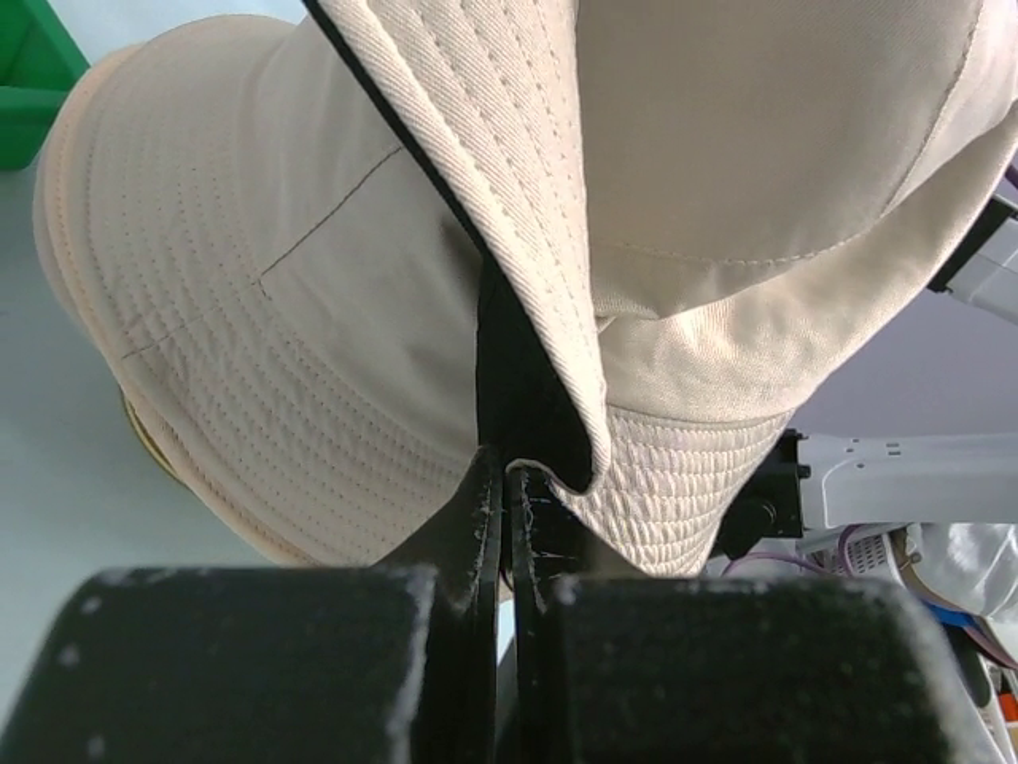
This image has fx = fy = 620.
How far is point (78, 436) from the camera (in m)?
0.268
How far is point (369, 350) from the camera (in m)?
0.185
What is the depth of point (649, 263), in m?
0.165
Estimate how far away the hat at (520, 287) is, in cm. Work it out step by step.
Real size ~ 28.2 cm
Edges: (56, 287), (921, 287)
Size in the image = 921 - 56 = 865 px
Depth = focal length * real size / size in the image = 620 * 28.2 / 865 = 20.2 cm
